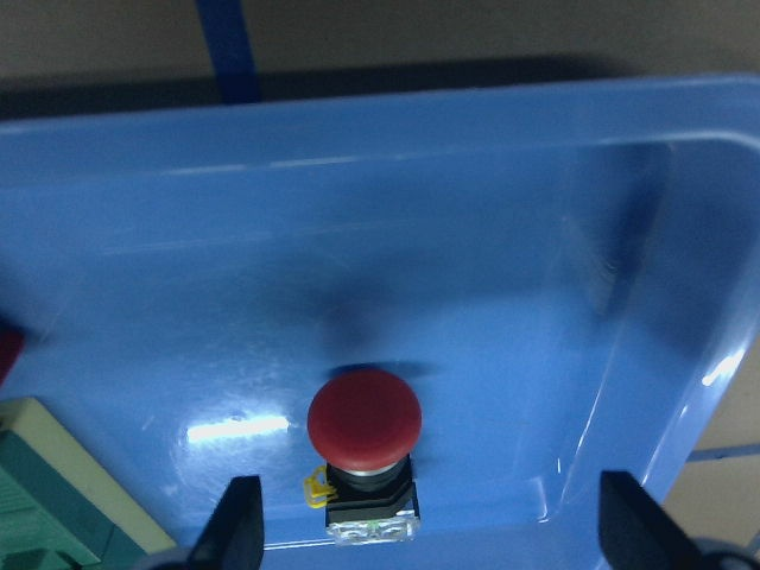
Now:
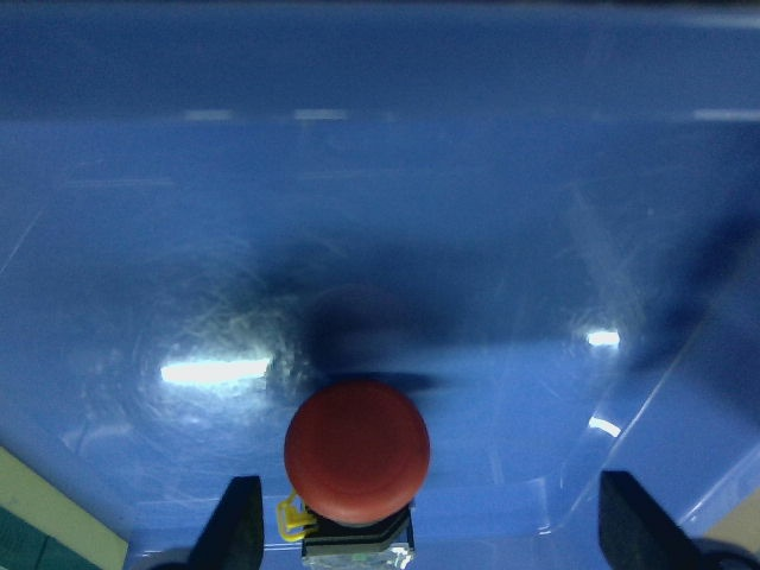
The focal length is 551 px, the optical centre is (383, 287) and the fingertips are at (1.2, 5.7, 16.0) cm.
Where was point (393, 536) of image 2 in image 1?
[400, 501]
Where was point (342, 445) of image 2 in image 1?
[351, 415]
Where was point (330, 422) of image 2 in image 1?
[341, 398]
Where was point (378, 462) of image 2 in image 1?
[379, 425]
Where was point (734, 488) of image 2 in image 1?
[681, 430]
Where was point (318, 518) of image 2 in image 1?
[337, 485]
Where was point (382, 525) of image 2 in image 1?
[390, 489]
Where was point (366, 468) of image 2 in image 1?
[370, 430]
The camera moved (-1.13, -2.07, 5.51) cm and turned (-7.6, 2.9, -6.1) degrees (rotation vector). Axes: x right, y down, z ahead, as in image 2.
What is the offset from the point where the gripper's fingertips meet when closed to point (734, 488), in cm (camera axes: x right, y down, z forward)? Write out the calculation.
Same point in image 1: (681, 430)
Lens distortion: small
Without the rotation = (681, 430) rotated by (7.6, -2.9, 6.1) degrees = (626, 379)
Shift in y = 379 - 488 = -109 px
Pixels from centre = 379 - 287 = 92 px
Depth = (focal length * move down - pixels from centre * move ahead) / shift = (551 * (-2.07) - 92 * 5.51) / (-109) = (-1140.57 - 506.92) / (-109) = -1647.49 / (-109) = 15.1 cm
Right of the camera = (x - centre x) * depth / focal length = (734 - 383) * 15.1 / 551 = 9.6 cm
Down from the camera = (y - centre y) * depth / focal length = (488 - 287) * 15.1 / 551 = 5.5 cm
From the fingertips = (right, down, depth) - fingertips = (9.6, 5.5, 15.1) - (1.2, 5.7, 16.0) = (8.4, -0.2, -0.9) cm
Between the fingers? no
